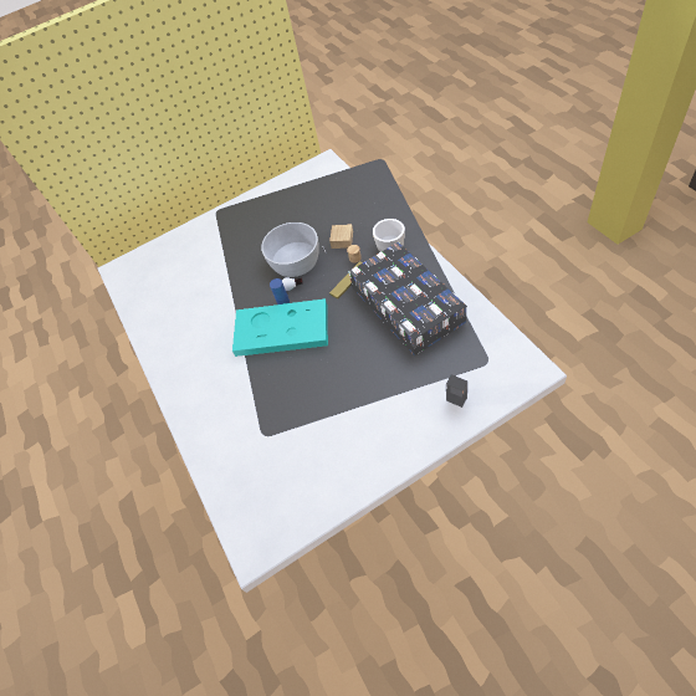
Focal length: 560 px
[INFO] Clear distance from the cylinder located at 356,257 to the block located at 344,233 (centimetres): 2.0
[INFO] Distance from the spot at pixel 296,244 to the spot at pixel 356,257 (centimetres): 14.6
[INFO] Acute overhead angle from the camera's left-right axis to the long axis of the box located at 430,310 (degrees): 57
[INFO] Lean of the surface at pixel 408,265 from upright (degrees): 90
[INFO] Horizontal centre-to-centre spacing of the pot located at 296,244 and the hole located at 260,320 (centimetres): 17.4
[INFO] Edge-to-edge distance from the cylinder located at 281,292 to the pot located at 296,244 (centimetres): 4.3
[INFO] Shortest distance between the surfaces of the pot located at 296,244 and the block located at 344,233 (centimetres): 2.4
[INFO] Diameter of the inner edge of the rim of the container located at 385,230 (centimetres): 5.6
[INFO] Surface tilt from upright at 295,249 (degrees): 89
